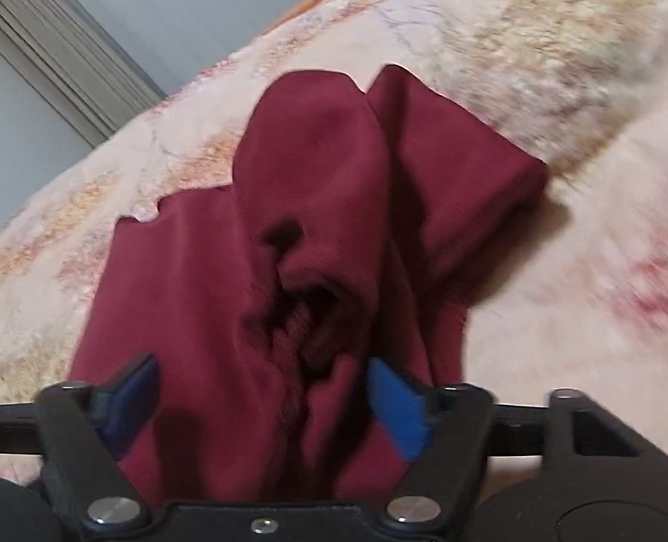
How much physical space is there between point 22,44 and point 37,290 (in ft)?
8.186

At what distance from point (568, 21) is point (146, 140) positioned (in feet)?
1.922

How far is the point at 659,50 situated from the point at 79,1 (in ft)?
9.186

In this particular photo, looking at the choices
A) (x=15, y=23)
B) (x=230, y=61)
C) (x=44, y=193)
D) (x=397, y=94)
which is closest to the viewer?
(x=397, y=94)

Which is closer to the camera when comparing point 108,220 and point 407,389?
point 407,389

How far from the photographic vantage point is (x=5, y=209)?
186.9 cm

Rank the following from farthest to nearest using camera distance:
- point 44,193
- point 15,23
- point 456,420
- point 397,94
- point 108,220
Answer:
point 15,23 > point 44,193 > point 108,220 > point 397,94 > point 456,420

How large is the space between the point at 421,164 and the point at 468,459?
0.170 metres

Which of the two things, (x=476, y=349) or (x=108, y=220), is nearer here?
(x=476, y=349)

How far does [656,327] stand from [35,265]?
666 mm

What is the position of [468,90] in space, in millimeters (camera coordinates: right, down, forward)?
(78, -100, 270)

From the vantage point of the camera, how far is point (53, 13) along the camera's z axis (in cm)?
216.1

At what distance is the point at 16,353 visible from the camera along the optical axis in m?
0.460

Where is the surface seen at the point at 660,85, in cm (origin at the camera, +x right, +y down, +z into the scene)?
(16.9, -8.9, 20.8)

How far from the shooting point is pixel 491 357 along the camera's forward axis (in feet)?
0.554

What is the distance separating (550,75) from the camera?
0.236m

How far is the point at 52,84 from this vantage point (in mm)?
2390

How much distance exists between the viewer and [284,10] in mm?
2353

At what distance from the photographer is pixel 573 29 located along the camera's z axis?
24.6 cm

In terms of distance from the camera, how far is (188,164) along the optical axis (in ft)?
1.732

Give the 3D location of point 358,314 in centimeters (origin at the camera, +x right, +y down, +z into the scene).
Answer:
(0.7, 1.2, 14.1)

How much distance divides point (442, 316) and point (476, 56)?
0.611 feet

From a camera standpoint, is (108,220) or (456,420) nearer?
(456,420)
